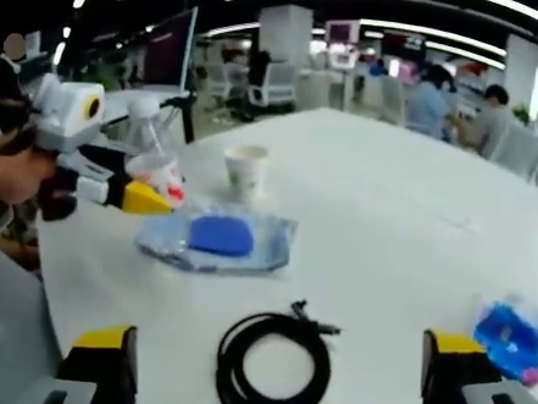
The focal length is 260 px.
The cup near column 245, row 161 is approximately 2 inches in width.
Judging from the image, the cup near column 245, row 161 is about 4 inches long.
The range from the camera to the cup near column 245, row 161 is 15 inches.
